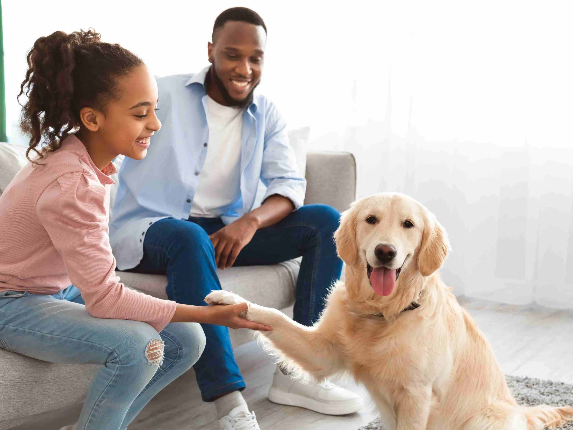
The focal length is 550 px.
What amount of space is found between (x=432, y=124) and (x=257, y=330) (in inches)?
101

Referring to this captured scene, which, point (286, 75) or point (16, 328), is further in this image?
point (286, 75)

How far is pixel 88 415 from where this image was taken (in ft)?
4.32

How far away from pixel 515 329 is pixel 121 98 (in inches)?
102

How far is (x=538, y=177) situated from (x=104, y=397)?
303cm

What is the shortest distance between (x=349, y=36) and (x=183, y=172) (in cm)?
226

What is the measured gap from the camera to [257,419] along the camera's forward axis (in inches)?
78.1

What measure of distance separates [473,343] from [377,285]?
382 mm

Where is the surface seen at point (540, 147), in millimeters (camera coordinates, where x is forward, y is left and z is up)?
(3425, -1602, 422)

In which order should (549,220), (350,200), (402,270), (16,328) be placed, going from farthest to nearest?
(549,220) > (350,200) > (402,270) > (16,328)

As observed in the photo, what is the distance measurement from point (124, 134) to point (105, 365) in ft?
1.85

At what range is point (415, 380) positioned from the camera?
1.49 metres

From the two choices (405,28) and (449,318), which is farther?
(405,28)

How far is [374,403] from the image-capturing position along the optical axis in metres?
1.62

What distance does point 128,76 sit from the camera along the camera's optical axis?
135cm

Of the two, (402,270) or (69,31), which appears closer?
(402,270)

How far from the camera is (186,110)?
2246 millimetres

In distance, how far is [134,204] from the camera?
7.04ft

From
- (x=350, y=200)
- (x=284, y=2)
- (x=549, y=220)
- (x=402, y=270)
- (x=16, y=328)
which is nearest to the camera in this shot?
(x=16, y=328)

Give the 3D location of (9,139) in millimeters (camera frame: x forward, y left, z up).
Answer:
(3474, 1728, 468)

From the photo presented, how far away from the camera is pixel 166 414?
2003mm

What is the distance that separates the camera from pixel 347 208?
2655 mm

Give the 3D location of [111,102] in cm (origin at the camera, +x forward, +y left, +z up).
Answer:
(135, 43, 27)
